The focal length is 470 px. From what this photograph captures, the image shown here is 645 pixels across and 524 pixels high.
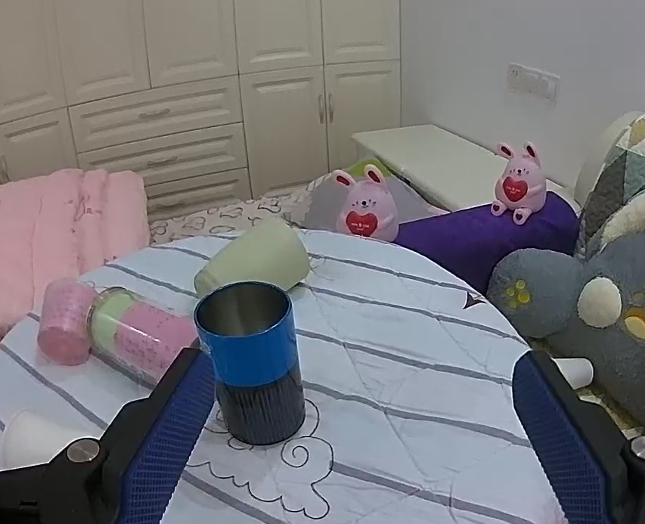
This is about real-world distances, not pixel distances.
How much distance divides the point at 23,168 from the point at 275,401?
6.746 feet

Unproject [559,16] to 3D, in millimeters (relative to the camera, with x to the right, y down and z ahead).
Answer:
(690, -724, 1111)

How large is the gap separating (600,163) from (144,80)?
176.8 cm

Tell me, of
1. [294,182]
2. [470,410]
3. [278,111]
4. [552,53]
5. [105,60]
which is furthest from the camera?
[294,182]

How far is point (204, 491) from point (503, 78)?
61.89 inches

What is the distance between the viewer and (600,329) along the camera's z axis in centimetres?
71.0

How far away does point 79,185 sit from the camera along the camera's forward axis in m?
1.40

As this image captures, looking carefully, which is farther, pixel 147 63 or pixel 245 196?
pixel 245 196

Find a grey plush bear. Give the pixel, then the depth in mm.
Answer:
(643, 323), 637 mm

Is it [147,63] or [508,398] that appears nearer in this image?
[508,398]

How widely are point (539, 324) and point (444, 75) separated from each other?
1336mm

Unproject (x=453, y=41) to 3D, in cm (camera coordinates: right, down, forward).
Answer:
(51.2, -87.8, 166.6)

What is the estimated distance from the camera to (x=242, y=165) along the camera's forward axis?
2132 millimetres

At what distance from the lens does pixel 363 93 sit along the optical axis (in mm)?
2147

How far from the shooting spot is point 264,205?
174.7cm

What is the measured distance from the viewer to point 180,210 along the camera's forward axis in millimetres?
2116

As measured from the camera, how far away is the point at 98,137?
6.077 ft

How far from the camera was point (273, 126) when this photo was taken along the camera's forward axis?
2.09 metres
